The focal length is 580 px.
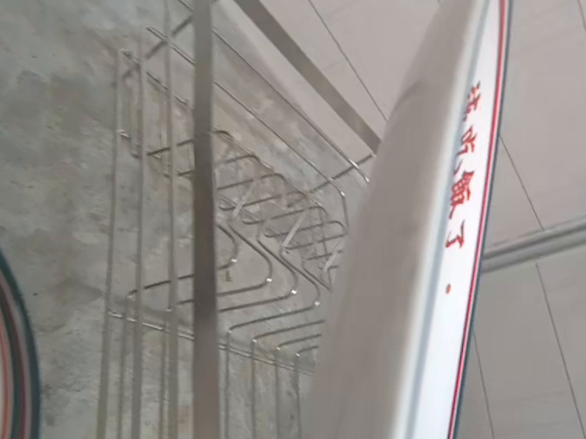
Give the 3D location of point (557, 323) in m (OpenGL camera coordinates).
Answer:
(0.407, -0.148, -0.888)

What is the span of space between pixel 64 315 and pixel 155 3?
0.28 metres

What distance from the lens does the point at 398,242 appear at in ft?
0.26

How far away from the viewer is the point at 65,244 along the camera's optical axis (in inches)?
13.02

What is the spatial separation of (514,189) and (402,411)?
0.86m

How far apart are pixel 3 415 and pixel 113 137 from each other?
199 millimetres

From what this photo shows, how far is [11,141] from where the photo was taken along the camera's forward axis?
12.51 inches

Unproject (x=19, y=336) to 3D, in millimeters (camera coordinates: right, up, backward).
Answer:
(-116, -45, -249)

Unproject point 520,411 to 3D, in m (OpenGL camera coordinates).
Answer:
(0.336, -0.262, -0.860)

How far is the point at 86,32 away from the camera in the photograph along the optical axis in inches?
15.59

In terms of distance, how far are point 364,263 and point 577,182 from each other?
871 mm

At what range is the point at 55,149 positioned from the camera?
1.127 feet

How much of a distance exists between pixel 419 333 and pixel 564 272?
94.4 cm

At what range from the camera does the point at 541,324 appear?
90.0 centimetres

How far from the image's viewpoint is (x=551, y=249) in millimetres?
936

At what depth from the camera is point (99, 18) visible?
0.41 m

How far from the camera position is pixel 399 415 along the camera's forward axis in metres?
0.07
